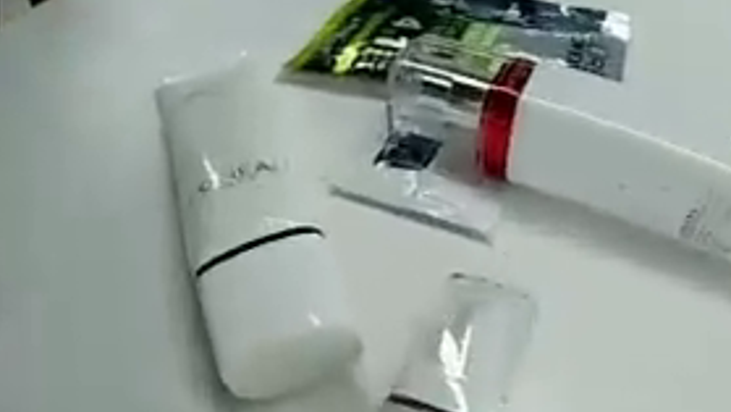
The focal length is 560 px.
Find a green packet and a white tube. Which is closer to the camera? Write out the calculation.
Green packet: pixel (368, 32), depth ≈ 27.7 cm
White tube: pixel (250, 213), depth ≈ 16.3 cm
Comparison: 16.3 < 27.7
Answer: white tube
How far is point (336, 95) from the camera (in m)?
0.249
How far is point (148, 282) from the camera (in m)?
0.189
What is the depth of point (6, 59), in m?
0.321
